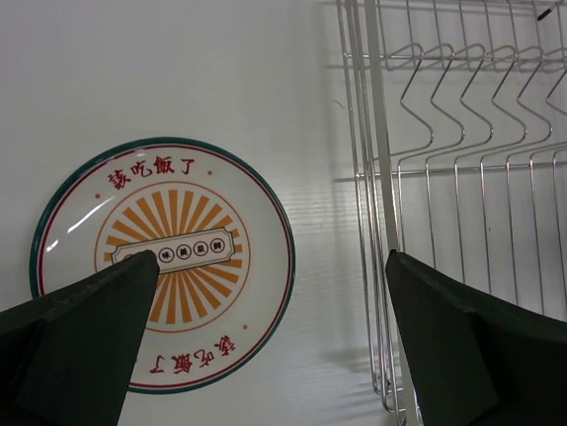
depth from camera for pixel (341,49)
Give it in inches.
14.5
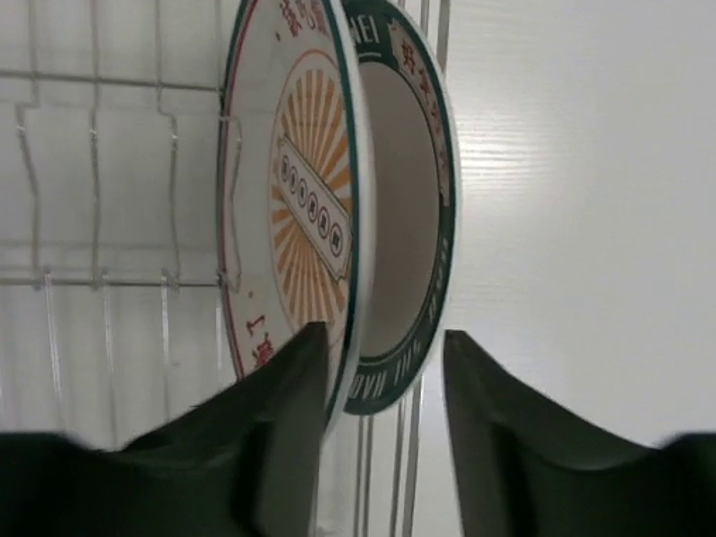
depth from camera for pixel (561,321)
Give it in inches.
15.1
